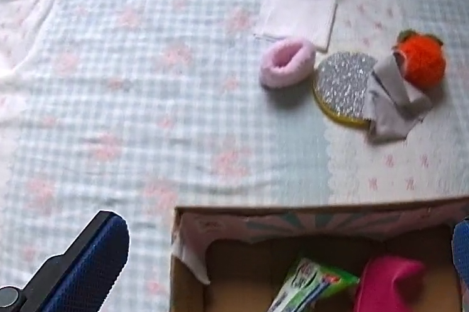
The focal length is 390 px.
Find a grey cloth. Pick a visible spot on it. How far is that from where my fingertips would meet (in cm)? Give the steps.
Where the fingertips would meet: at (291, 207), depth ~ 13.1 cm
Grey cloth: at (394, 106), depth ~ 49.8 cm
Forward = object depth - fingertip depth = 49.8 - 13.1 = 36.7 cm
Right of the fingertips ~ 13.4 cm
Down from the fingertips ~ -3.6 cm
Total distance = sqrt(forward**2 + right**2 + down**2) = sqrt(36.7**2 + 13.4**2 + (-3.6)**2) = 39.2 cm
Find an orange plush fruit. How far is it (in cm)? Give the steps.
Position in the image: (419, 52)
Edge pixels: (413, 31), (431, 87)
Size in the image = sqrt((431 - 413)**2 + (87 - 31)**2) = 59 px
Real size ~ 8.0 cm
Distance = focal length * real size / size in the image = 390 * 8.0 / 59 = 52.9 cm
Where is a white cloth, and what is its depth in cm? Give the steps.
Position in the image: (290, 12)
Edge pixels: (260, 8), (332, 25)
Size in the image = sqrt((332 - 260)**2 + (25 - 8)**2) = 74 px
Real size ~ 11.1 cm
Distance = focal length * real size / size in the image = 390 * 11.1 / 74 = 58.5 cm
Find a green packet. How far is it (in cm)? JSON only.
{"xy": [311, 281], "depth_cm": 36.2}
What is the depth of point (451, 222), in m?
0.420
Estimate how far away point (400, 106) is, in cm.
50.0
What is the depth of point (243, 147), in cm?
47.5
